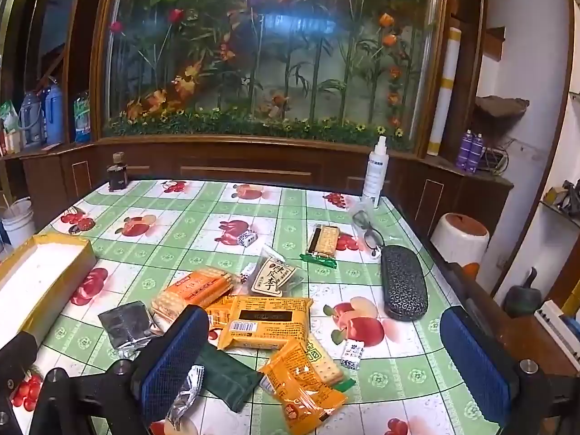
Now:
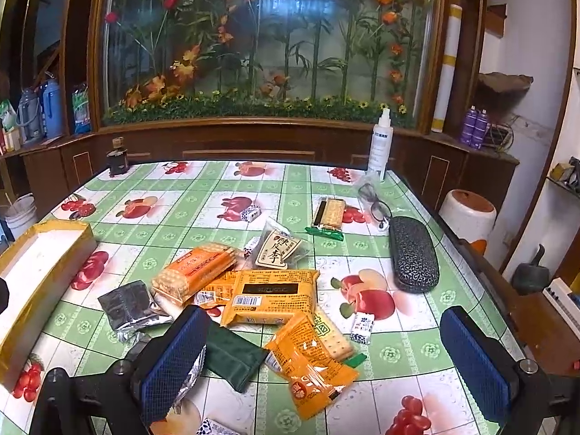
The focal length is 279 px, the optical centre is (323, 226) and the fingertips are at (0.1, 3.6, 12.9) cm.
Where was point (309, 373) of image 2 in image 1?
[300, 396]
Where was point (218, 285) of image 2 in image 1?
[215, 309]
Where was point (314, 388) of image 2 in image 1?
[305, 410]
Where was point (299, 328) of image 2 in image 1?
[292, 355]
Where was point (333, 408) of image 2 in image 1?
[323, 429]
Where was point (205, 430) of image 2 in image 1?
out of view
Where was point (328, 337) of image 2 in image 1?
[320, 362]
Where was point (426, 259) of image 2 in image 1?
[416, 289]
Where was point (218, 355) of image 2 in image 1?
[216, 377]
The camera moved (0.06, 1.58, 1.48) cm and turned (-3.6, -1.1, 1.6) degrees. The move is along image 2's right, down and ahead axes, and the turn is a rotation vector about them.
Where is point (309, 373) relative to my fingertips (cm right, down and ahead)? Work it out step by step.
In image 1: (300, 396)
Lens distortion: too large to triangulate
Estimated depth ≈ 20.8 cm
Right of the camera ≈ -1.2 cm
Down from the camera ≈ 12.2 cm
From the fingertips = (right, down, depth) − fingertips = (-1.2, 12.2, 20.8) − (0.1, 3.6, 12.9) = (-1.3, 8.6, 7.9) cm
If I closed now, would that point be between the fingertips? no
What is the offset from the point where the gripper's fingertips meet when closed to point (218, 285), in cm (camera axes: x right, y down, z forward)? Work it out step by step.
In image 1: (215, 309)
Lens distortion: too large to triangulate
Estimated depth ≈ 30.5 cm
Right of the camera ≈ -12.2 cm
Down from the camera ≈ 6.9 cm
From the fingertips = (right, down, depth) − fingertips = (-12.2, 6.9, 30.5) − (0.1, 3.6, 12.9) = (-12.3, 3.3, 17.6) cm
If I closed now, would that point be between the fingertips? no
